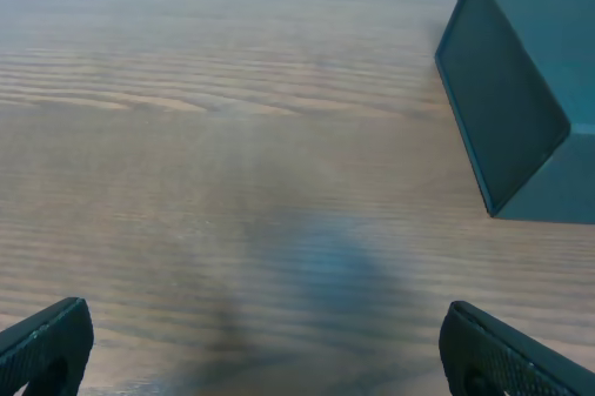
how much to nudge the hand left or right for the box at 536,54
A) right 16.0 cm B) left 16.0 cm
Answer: A
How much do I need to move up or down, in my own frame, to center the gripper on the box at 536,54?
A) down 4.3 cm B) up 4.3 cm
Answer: B
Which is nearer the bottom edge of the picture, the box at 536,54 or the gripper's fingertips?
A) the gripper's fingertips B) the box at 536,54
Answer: A
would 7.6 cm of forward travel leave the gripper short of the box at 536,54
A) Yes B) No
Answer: A
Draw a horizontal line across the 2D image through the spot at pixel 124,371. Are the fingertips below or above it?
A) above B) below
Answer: A
